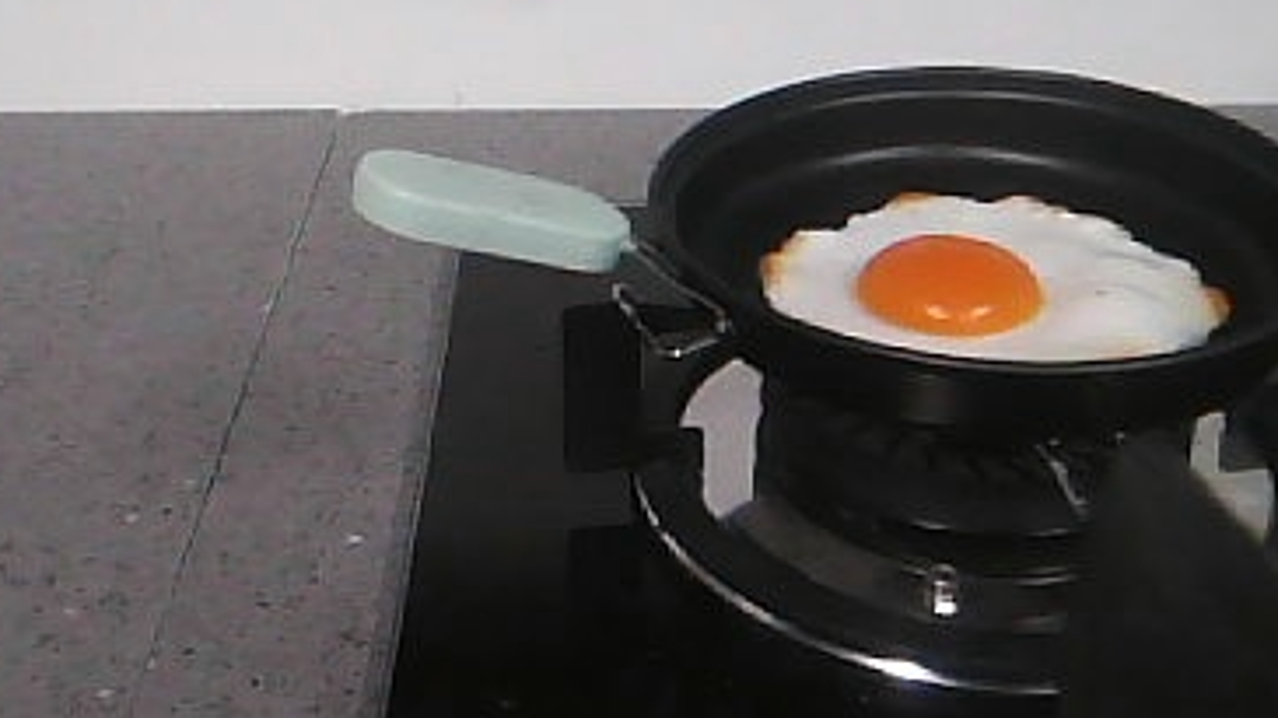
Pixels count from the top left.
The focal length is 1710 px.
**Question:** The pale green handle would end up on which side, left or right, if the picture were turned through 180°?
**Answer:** right

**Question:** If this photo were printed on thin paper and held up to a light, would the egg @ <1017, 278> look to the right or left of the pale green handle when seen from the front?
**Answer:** right

